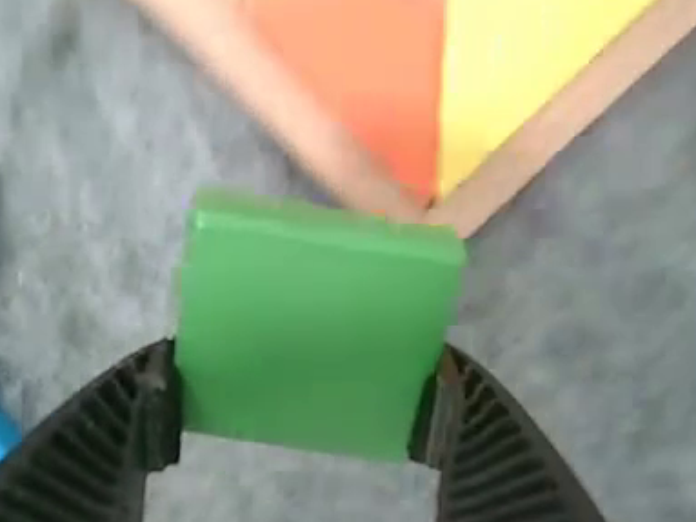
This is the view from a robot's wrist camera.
1. How far is the point at (695, 224) from me, looking through this camera (cm)?
The depth is 17.7 centimeters.
2. Work out how far the point at (313, 90) is from the point at (680, 459). [cm]
Best guess: 11.9 centimeters.
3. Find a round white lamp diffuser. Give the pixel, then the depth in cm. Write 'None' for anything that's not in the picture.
None
